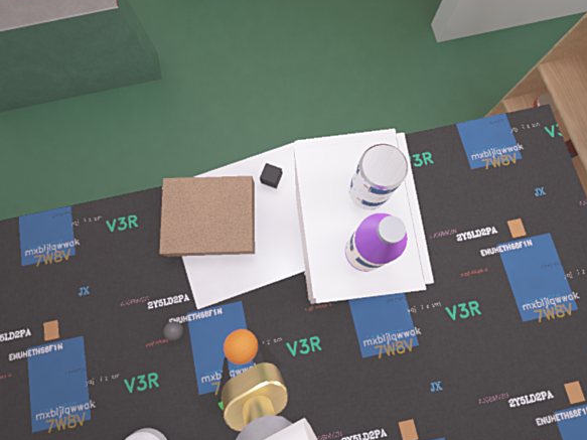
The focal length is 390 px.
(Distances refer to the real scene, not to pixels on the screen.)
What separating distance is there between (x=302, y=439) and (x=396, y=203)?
374 millimetres

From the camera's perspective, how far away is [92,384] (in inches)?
35.01

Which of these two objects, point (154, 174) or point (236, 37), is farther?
point (236, 37)

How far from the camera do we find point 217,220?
0.91 metres

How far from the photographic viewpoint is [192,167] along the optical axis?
5.942ft

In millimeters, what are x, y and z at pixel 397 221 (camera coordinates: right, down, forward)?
(116, 1, 444)

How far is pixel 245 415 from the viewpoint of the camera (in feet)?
1.79

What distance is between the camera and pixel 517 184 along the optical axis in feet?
3.19

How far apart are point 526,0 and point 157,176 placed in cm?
183.5

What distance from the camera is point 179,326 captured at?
34.75 inches

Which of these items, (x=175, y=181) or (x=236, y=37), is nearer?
(x=175, y=181)

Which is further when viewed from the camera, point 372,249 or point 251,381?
point 251,381

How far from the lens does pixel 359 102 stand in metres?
1.87

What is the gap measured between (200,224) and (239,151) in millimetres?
974

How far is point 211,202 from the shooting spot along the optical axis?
0.92m

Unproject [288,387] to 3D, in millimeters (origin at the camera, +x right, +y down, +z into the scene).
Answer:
(-11, 372, 882)

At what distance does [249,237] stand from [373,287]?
14.55 inches
